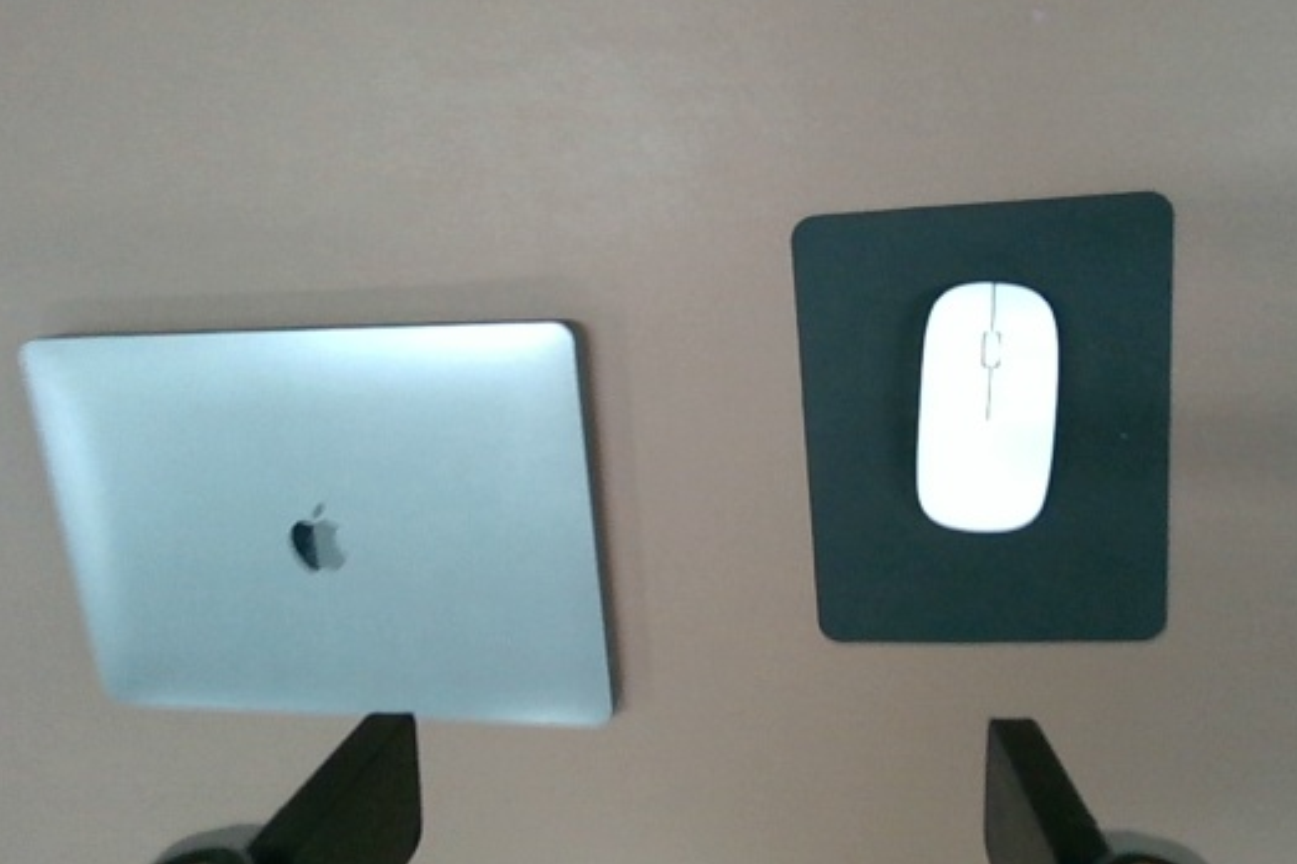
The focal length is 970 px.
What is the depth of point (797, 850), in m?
0.513
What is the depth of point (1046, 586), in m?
0.457
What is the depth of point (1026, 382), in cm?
40.8
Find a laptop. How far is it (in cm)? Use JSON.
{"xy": [324, 521], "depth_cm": 49.5}
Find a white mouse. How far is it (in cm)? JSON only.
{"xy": [989, 359], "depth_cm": 40.7}
